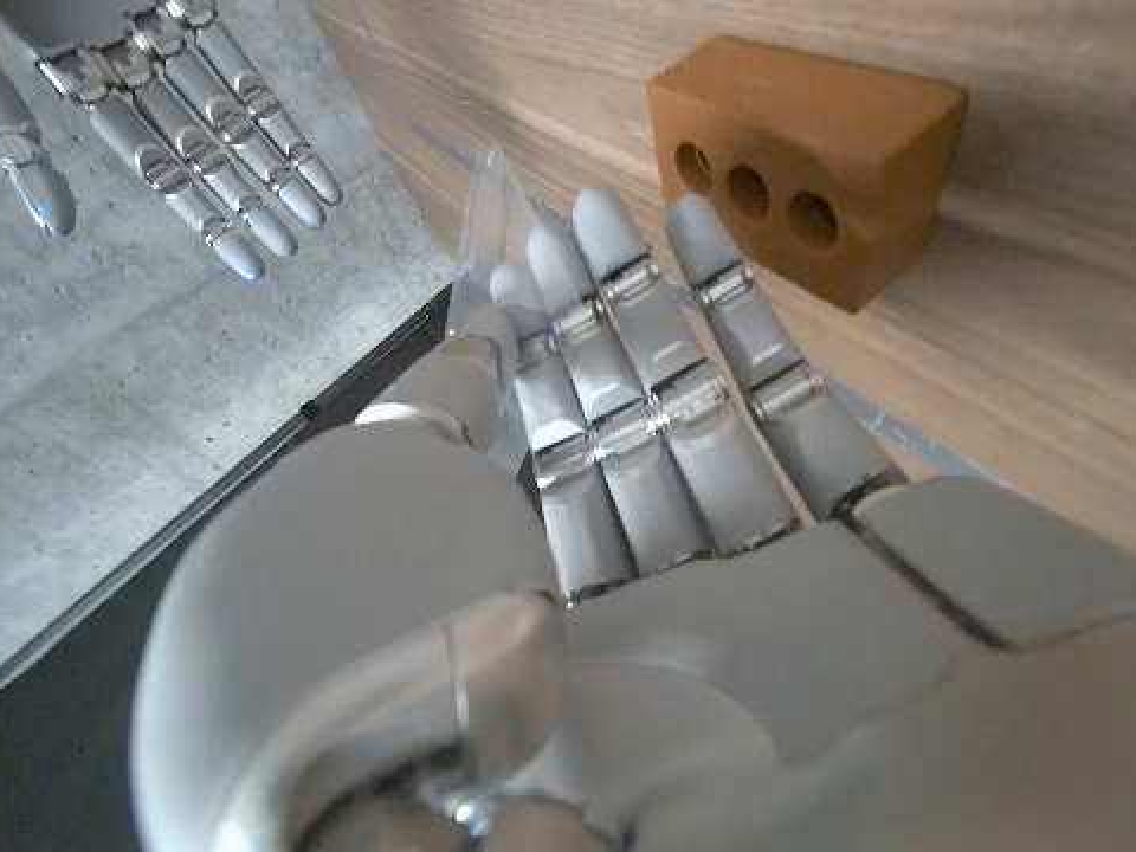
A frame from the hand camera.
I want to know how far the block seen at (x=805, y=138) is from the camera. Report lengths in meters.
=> 0.155 meters
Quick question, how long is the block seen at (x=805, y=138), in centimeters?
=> 10.1 centimeters
